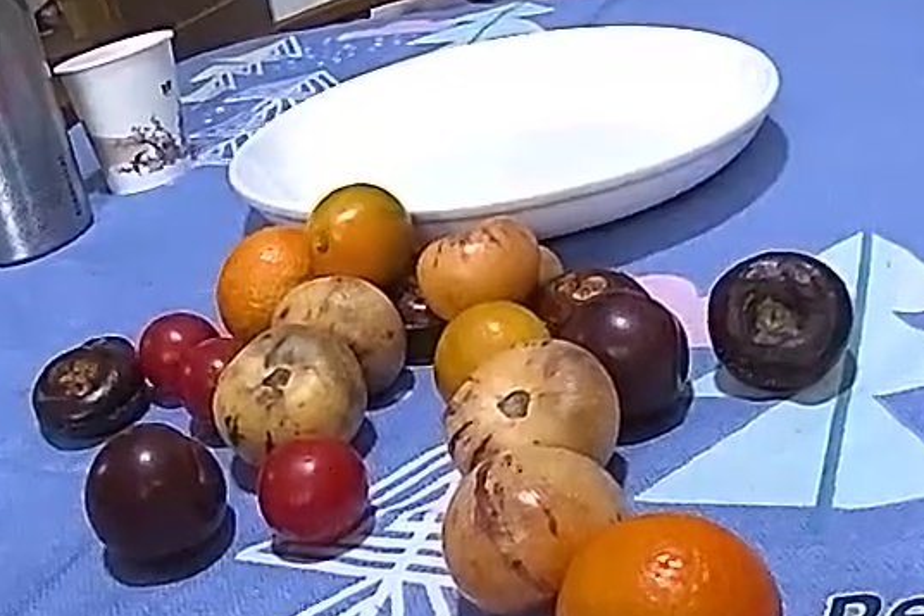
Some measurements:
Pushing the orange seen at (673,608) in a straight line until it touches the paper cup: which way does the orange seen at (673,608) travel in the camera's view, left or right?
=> left
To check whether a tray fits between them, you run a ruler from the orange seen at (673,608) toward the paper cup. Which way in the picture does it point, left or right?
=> left
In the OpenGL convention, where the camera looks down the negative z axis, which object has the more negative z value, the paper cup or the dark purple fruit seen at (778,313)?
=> the paper cup
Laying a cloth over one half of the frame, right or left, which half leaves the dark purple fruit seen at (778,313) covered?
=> right
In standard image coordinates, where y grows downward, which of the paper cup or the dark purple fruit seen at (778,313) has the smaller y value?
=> the paper cup
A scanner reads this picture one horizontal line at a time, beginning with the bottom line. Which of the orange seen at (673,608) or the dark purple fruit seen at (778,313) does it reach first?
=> the orange
